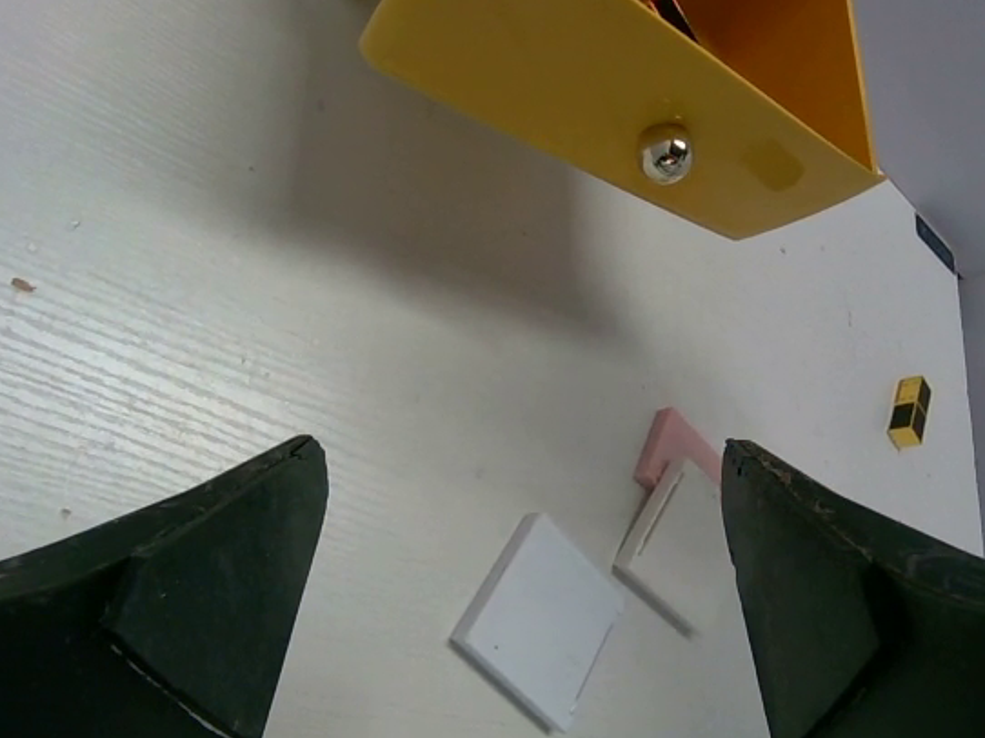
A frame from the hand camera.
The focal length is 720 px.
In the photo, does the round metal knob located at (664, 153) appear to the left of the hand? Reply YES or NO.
NO
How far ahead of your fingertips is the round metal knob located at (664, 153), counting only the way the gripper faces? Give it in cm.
15.5 centimeters in the pointing direction.
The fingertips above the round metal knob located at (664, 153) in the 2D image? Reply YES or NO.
NO.
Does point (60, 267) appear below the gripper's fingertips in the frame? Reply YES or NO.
NO.
